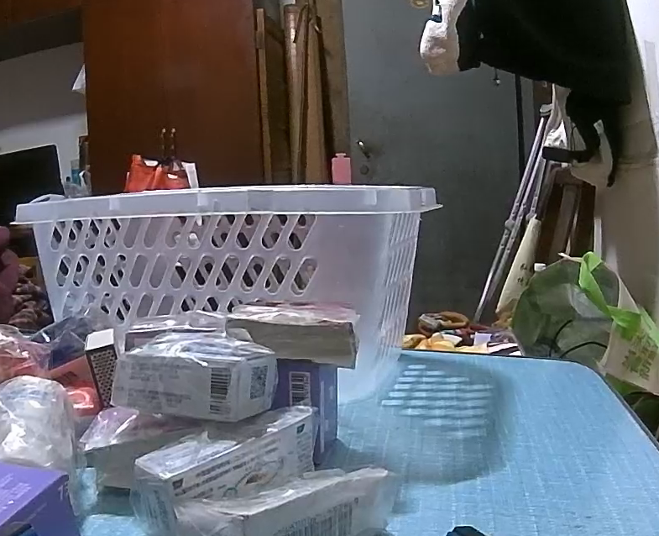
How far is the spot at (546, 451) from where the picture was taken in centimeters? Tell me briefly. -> Roughly 31 centimeters.
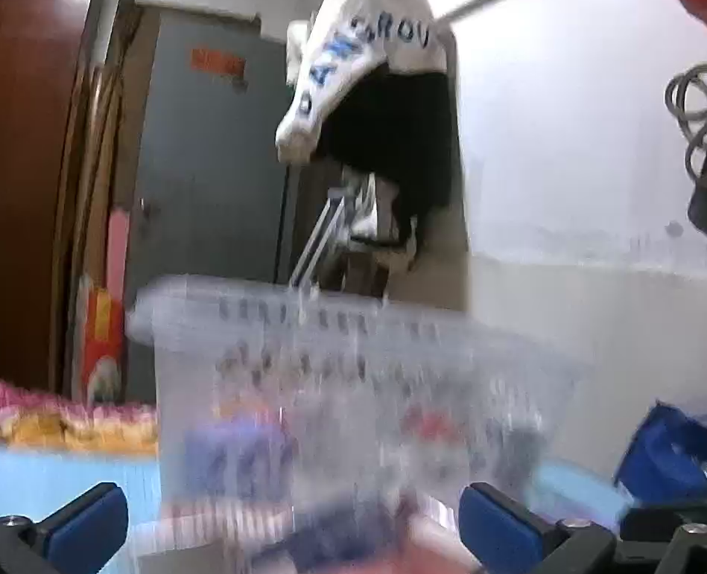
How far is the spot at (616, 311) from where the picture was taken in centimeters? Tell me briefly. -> Roughly 93 centimeters.
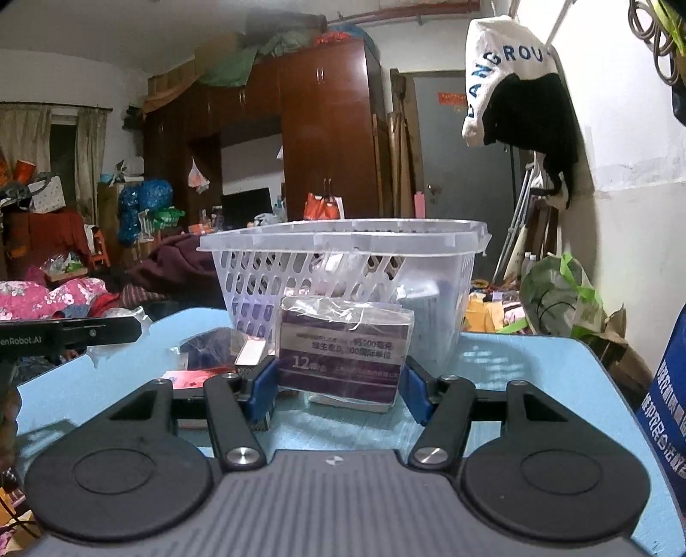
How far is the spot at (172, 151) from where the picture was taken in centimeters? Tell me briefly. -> Roughly 287 centimeters.
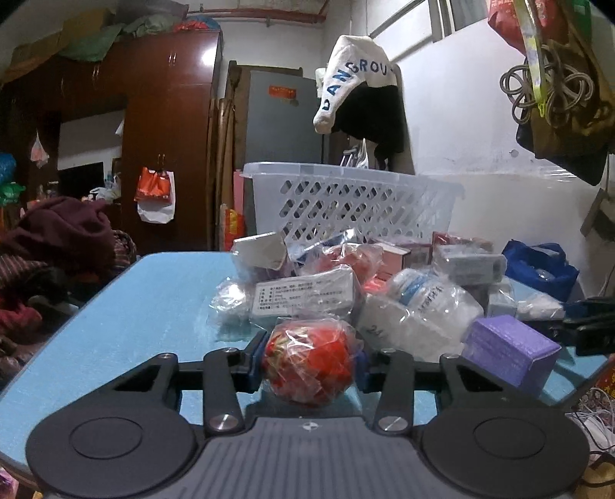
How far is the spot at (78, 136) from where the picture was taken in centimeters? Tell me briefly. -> Roughly 203 centimeters.
